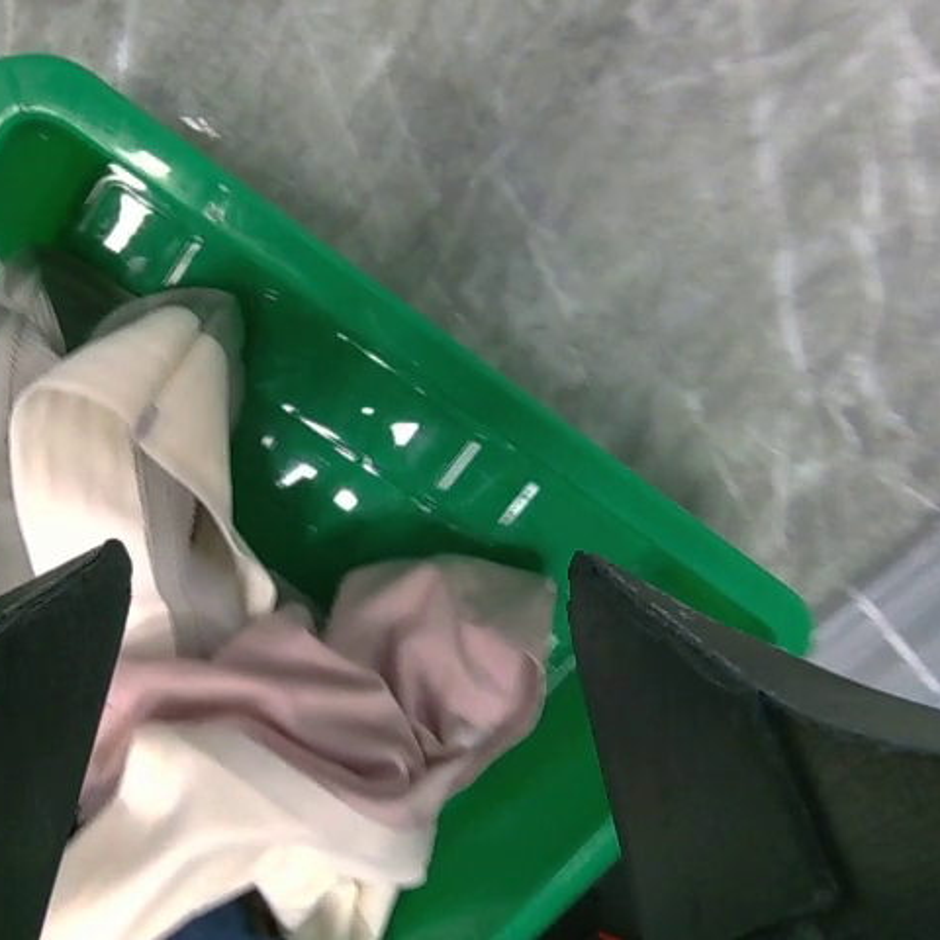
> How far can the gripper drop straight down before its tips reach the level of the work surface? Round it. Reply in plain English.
The tips are 10 cm up.
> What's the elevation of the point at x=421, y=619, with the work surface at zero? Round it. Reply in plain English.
Its height is 4 cm.
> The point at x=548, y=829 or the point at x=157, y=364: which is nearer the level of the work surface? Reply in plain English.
The point at x=548, y=829 is lower.
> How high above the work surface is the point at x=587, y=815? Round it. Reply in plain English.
It's 5 cm up.
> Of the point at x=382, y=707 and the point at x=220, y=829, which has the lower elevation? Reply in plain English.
It's the point at x=382, y=707.
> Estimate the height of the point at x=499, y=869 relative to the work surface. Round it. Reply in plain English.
Its height is 4 cm.
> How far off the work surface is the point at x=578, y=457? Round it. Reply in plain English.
It's 6 cm up.
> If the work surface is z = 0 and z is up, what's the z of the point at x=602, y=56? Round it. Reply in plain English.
It's 0 cm up.
